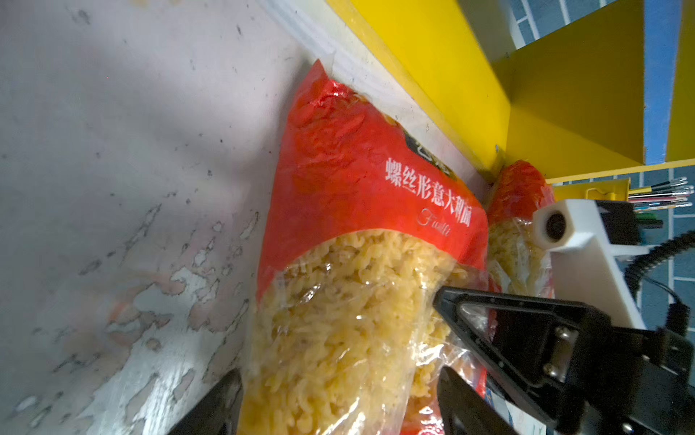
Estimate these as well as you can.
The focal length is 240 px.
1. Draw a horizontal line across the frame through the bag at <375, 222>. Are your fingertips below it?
Yes.
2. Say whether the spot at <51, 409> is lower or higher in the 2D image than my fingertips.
Lower.
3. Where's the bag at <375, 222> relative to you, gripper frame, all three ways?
0.020 meters to the right, then 0.039 meters up, then 0.050 meters forward.
